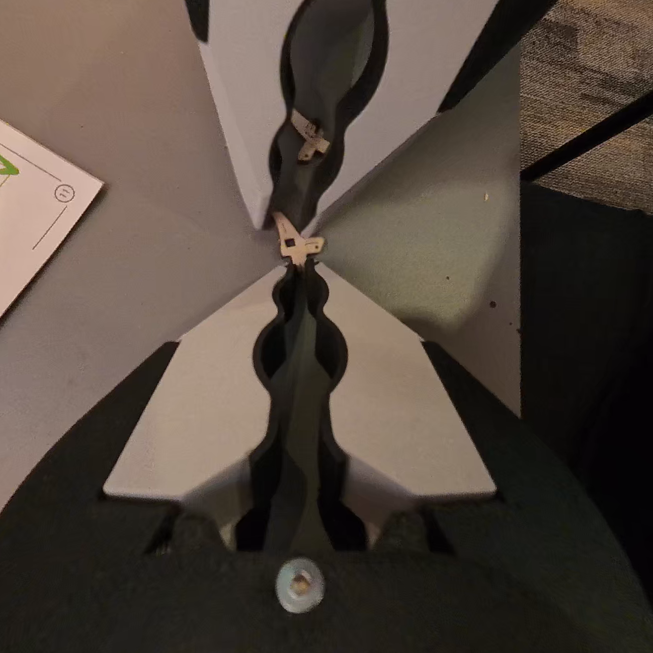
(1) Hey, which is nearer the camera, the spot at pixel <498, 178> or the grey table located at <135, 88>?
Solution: The grey table located at <135, 88> is closest.
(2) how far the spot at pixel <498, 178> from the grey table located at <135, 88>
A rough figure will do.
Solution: About 16 centimeters, straight-line.
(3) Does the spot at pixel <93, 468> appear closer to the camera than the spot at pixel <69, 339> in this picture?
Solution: Yes
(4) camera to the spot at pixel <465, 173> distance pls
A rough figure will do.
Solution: 18 centimeters from the camera.
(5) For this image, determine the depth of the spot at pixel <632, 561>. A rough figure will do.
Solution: The camera is 16 centimeters from the spot at pixel <632, 561>.
